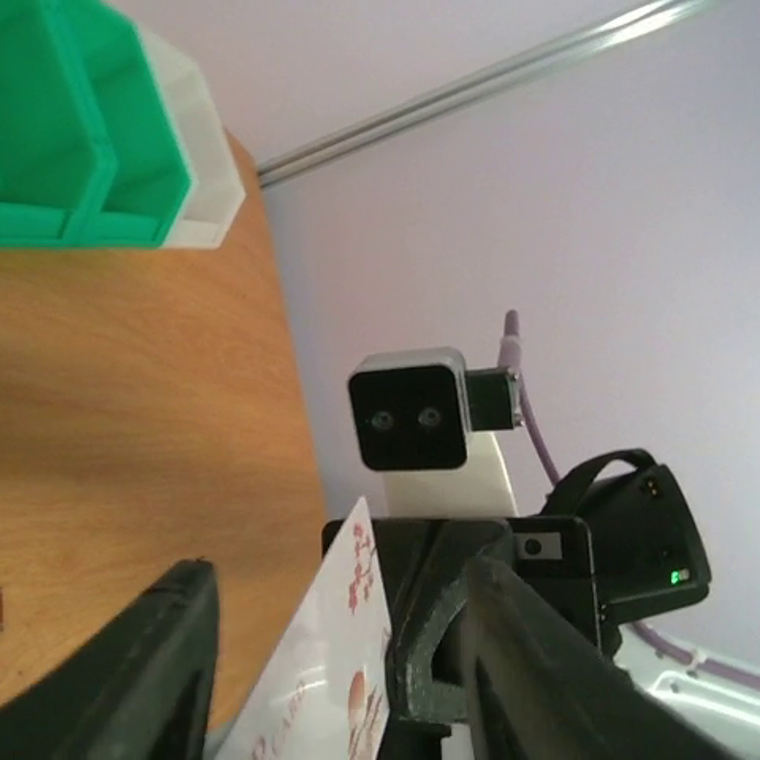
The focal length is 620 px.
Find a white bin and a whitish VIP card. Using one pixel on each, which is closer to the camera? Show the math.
White bin: pixel (208, 214), depth ~ 62.7 cm
Whitish VIP card: pixel (317, 703), depth ~ 11.3 cm
Depths: 11.3 < 62.7
Answer: whitish VIP card
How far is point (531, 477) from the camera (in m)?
0.767
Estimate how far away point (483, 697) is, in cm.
8.6
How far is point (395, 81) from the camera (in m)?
0.850
